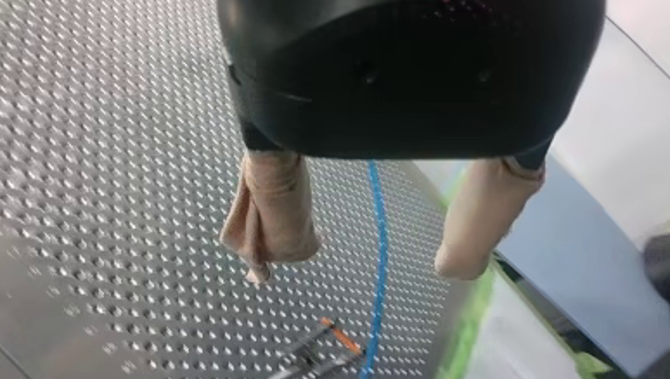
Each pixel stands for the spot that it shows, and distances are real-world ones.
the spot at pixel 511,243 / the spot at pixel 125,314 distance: 77 cm
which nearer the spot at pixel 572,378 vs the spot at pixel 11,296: The spot at pixel 11,296
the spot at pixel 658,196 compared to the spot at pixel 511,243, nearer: The spot at pixel 511,243
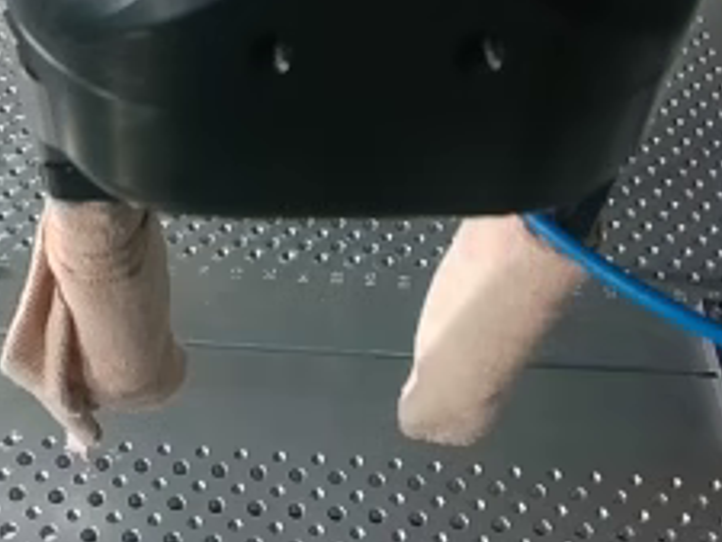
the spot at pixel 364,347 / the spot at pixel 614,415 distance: 14 cm
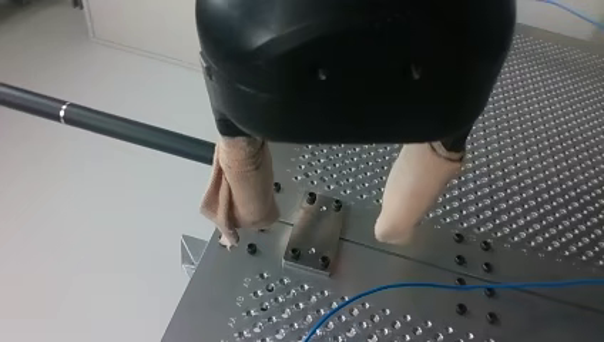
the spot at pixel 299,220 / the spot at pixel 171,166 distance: 109 cm
